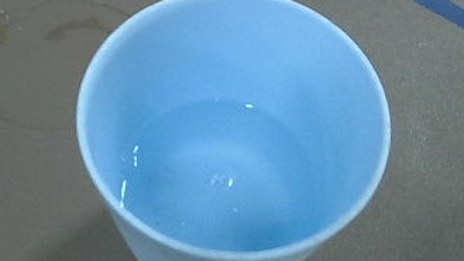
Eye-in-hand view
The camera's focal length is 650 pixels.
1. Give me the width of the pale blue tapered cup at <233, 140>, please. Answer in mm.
Roughly 77 mm.
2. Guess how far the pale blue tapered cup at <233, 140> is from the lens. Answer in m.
Roughly 0.226 m.
